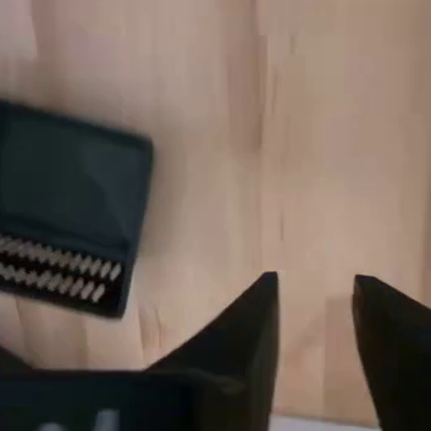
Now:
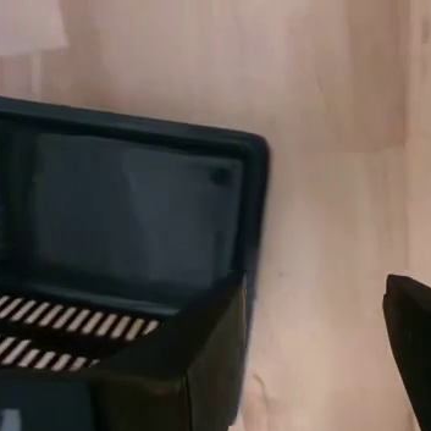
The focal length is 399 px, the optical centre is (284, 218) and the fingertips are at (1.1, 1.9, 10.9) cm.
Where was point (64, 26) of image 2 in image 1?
[36, 43]
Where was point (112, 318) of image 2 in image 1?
[48, 249]
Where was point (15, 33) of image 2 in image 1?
[0, 42]
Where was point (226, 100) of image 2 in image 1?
[144, 108]
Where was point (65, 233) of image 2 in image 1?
[21, 189]
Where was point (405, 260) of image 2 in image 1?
[259, 231]
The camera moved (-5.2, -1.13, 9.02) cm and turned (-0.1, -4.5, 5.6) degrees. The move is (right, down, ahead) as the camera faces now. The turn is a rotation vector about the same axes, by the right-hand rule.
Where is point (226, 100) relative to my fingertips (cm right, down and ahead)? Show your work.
In image 1: (144, 108)
Lens distortion: small
Without the rotation = (144, 108) rotated by (0.1, 4.5, -5.6) degrees = (168, 122)
Shift in x = 168 − 226 = -58 px
Pixels from centre = 168 − 284 = -116 px
Depth = (focal length × move right − pixels from centre × move ahead) ÷ shift = (399 × (-5.2) − (-116) × 9.02) ÷ (-58) = (-2074.8 − (-1046.32)) ÷ (-58) = -1028.48 ÷ (-58) = 17.7 cm
Right of the camera = (x − centre x) × depth ÷ focal length = (226 − 284) × 17.7 ÷ 399 = -2.6 cm
Down from the camera = (y − centre y) × depth ÷ focal length = (100 − 218) × 17.7 ÷ 399 = -5.2 cm
Offset = (right, down, depth) − fingertips = (-2.6, -5.2, 17.7) − (1.1, 1.9, 10.9) = (-3.7, -7.1, 6.8) cm
Between the fingers? no
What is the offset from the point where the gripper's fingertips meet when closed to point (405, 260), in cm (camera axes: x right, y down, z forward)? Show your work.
In image 1: (259, 231)
Lens distortion: small
Without the rotation = (259, 231) rotated by (0.1, 4.5, -5.6) degrees = (292, 231)
Shift in x = 292 − 405 = -113 px
Pixels from centre = 292 − 284 = 8 px
Depth = (focal length × move right − pixels from centre × move ahead) ÷ shift = (399 × (-5.2) − 8 × 9.02) ÷ (-113) = (-2074.8 − 72.16) ÷ (-113) = -2146.96 ÷ (-113) = 19.0 cm
Right of the camera = (x − centre x) × depth ÷ focal length = (405 − 284) × 19.0 ÷ 399 = 5.8 cm
Down from the camera = (y − centre y) × depth ÷ focal length = (260 − 218) × 19.0 ÷ 399 = 2.0 cm
Offset = (right, down, depth) − fingertips = (5.8, 2.0, 19.0) − (1.1, 1.9, 10.9) = (4.7, 0.1, 8.1) cm
Between the fingers? no
